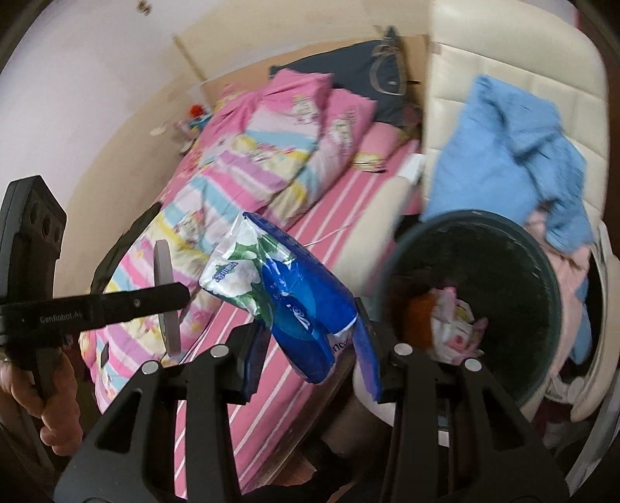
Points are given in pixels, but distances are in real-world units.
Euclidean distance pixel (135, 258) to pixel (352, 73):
1036 millimeters
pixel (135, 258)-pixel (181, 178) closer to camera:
pixel (135, 258)
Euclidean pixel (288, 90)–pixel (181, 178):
715 millimeters
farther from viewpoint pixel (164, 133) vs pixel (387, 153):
pixel (164, 133)
